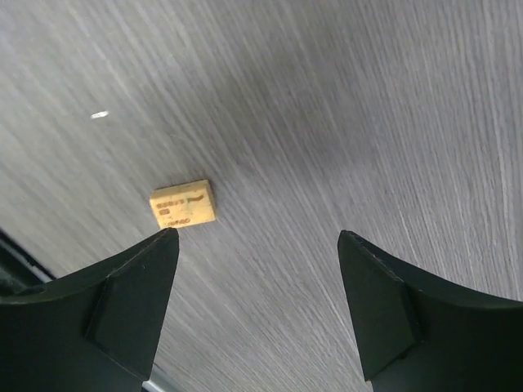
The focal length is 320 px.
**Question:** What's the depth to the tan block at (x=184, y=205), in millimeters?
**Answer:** 177

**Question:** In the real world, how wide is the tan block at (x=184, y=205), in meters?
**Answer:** 0.024

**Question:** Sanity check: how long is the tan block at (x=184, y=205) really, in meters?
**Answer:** 0.034

